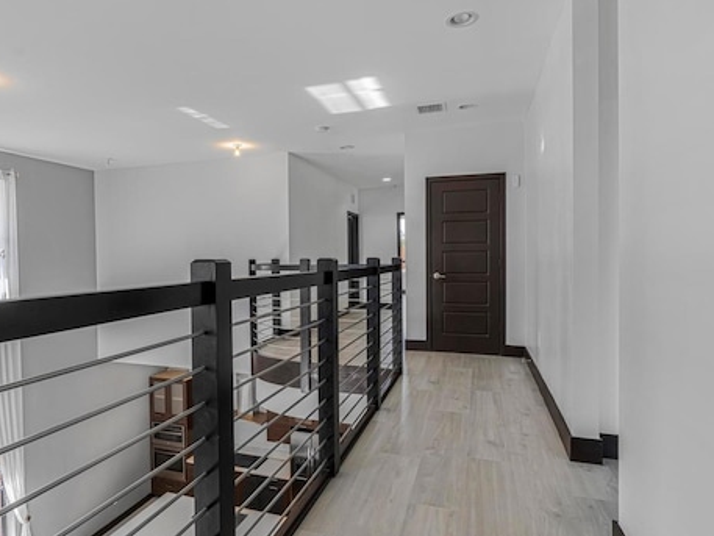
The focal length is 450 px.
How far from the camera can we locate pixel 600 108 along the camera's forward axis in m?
2.47

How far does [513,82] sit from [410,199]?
174cm

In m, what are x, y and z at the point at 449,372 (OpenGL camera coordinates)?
(0.79, -0.91, -4.15)

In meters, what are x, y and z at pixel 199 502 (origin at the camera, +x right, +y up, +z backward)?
(-0.43, -0.63, -1.20)

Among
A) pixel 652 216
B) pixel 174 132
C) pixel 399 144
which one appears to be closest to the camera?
pixel 652 216

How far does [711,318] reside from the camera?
105cm

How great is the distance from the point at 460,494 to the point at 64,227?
6437 millimetres

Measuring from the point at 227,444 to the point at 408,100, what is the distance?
12.0ft

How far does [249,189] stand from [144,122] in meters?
1.99

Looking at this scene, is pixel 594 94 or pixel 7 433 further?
pixel 7 433

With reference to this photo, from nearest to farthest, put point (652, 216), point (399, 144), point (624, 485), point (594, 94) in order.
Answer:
point (652, 216)
point (624, 485)
point (594, 94)
point (399, 144)

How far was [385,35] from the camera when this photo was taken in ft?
9.40

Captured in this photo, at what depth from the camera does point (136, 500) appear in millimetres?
6592

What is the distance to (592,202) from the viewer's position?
2.49 meters

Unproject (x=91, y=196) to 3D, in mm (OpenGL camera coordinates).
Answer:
(-4203, 1139, -6691)

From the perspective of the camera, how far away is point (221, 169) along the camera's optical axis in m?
6.39

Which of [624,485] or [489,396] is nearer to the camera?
[624,485]

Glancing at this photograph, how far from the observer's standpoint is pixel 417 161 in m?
5.22

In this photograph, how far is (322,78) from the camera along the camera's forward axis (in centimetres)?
357

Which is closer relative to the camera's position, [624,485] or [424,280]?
[624,485]

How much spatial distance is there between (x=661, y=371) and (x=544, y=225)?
94.5 inches

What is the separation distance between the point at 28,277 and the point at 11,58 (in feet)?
11.8

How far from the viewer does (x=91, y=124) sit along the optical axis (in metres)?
4.38
